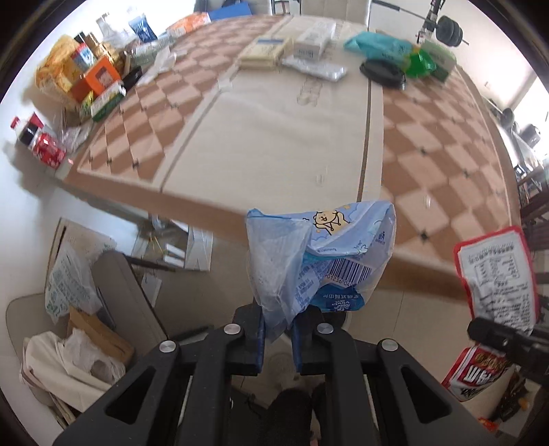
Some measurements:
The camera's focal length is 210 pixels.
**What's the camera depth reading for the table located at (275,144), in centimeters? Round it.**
21

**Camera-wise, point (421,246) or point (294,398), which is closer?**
point (421,246)

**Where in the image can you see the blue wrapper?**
(319,261)

